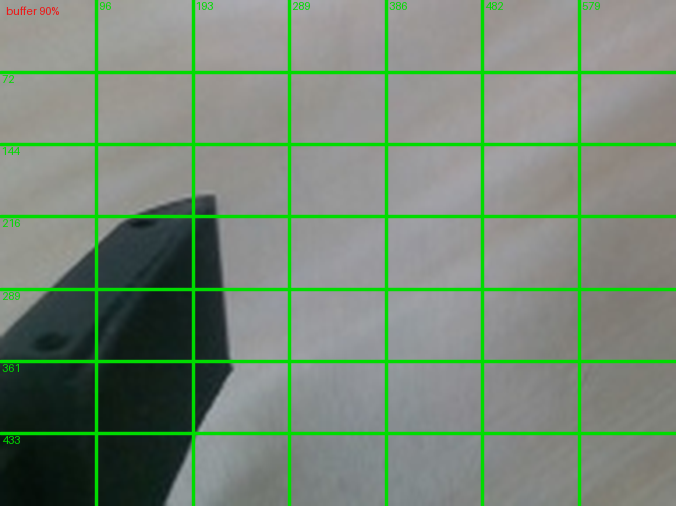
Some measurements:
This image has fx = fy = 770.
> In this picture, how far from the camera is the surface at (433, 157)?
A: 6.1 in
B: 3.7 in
A
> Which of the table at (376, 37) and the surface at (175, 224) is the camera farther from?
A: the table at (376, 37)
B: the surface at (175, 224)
A
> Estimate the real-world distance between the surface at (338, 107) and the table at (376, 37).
0.8 in.
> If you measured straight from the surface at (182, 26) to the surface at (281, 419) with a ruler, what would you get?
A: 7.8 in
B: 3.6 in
B
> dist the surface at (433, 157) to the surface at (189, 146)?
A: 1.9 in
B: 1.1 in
A
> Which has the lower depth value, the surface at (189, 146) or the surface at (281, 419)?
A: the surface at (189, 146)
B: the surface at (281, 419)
B
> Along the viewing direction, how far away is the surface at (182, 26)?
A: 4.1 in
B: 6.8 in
B
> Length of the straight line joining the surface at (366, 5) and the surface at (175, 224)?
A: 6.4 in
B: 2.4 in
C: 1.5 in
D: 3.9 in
D
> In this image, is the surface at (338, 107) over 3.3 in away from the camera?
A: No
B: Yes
B
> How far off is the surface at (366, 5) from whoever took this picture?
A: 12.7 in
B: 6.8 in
B
